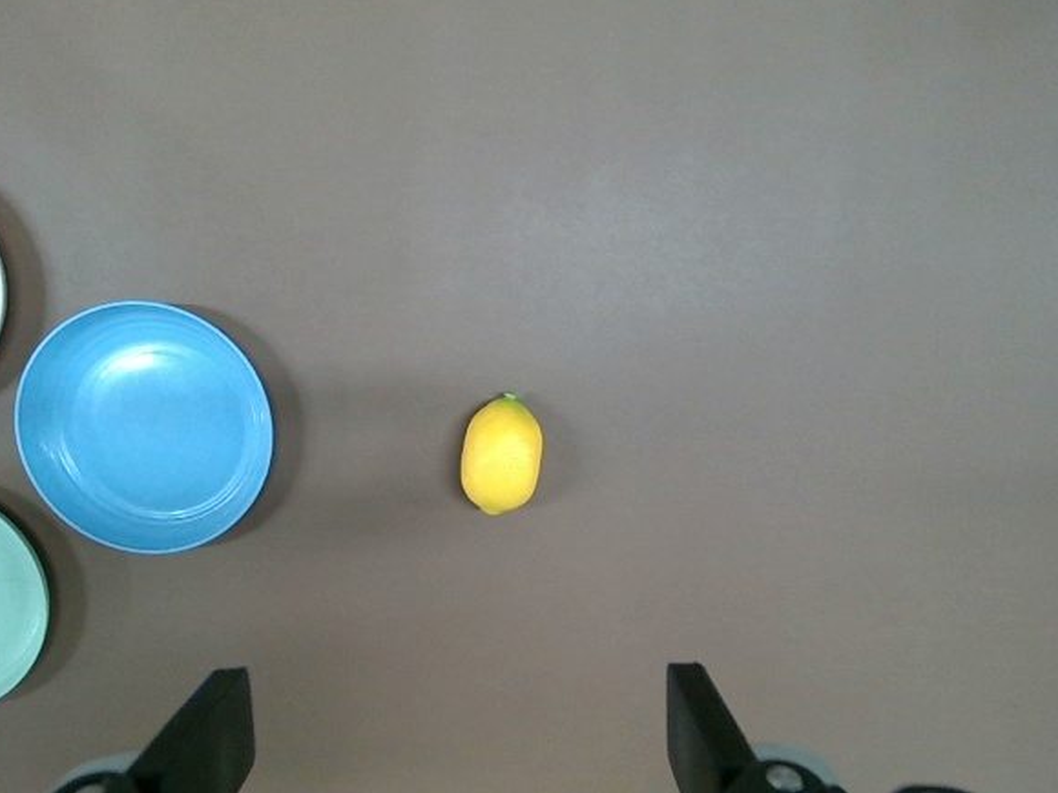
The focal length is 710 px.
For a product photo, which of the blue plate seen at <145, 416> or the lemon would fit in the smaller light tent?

The lemon.

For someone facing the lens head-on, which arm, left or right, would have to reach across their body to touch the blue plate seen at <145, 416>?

Left.

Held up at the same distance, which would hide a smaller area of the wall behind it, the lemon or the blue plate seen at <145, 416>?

The lemon.

